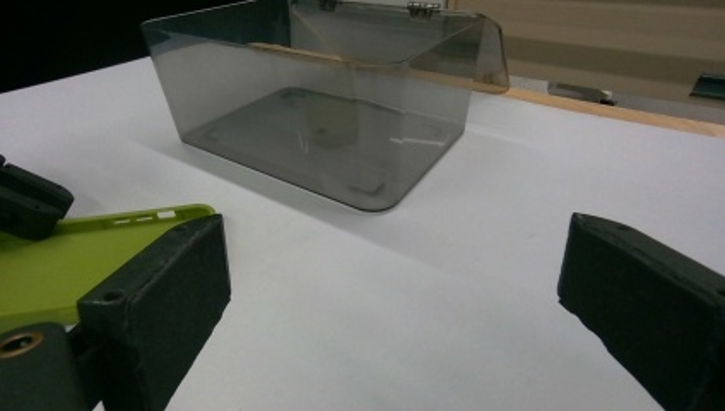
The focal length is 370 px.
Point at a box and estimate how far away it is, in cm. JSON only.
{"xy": [318, 88], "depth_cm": 21.5}
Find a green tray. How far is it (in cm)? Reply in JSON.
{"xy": [53, 268], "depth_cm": 21.2}
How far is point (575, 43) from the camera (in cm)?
120.2
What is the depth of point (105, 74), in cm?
49.8
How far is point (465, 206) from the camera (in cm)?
25.6
